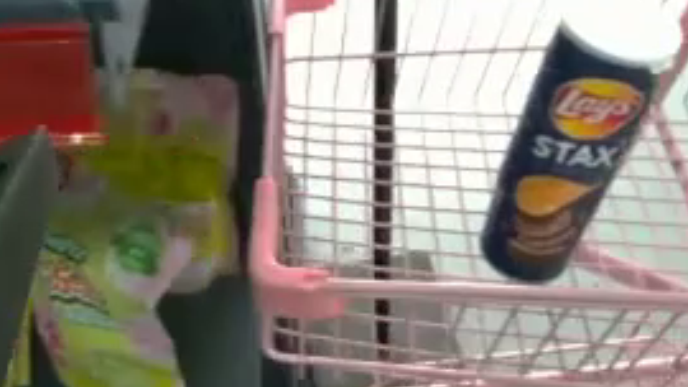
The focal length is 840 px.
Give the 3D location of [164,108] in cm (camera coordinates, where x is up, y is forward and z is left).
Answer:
(6.1, 59.0, 12.9)

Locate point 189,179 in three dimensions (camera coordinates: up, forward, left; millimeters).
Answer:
(10, 596, 112)

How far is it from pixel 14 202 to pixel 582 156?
448 millimetres

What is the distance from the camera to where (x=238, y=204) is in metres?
0.635

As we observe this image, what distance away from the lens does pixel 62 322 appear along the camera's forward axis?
0.550m

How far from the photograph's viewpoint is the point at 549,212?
0.547 metres

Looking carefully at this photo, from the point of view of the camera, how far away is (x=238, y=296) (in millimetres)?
675

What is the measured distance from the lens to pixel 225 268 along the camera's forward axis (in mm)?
624

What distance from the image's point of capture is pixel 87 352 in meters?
0.554

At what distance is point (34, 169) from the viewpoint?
11.4 centimetres

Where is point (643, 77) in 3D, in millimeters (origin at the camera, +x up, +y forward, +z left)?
(64, 469, -164)

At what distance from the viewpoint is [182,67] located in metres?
0.630

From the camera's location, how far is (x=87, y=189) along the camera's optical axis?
53.0cm
